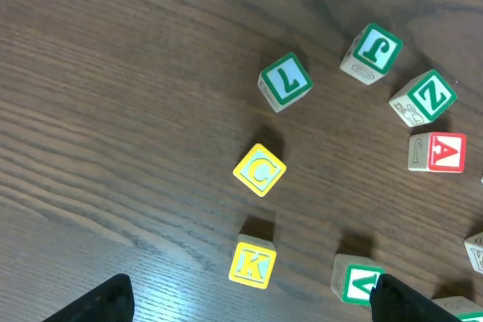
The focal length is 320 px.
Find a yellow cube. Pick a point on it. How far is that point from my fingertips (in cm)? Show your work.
Where the fingertips would meet: pixel (247, 293), depth ≈ 9.5 cm
Yellow cube: pixel (260, 169), depth ≈ 24.0 cm
Forward = object depth - fingertip depth = 24.0 - 9.5 = 14.5 cm
Right of the fingertips ≈ 0.8 cm
Down from the fingertips ≈ -4.1 cm
Distance = sqrt(forward^2 + right^2 + down^2) = sqrt(14.5^2 + 0.8^2 + (-4.1)^2) = 15.1 cm
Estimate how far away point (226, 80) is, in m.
0.267
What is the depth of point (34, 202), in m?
0.263
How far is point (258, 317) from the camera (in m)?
0.274
